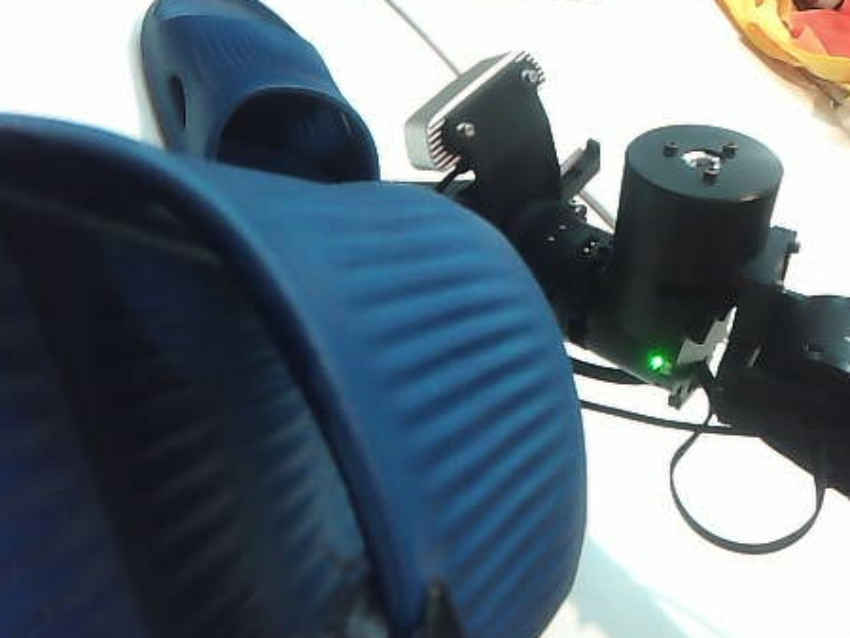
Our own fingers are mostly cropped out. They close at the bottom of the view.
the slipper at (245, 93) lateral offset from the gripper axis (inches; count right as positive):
-5
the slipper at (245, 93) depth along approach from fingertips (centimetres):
37
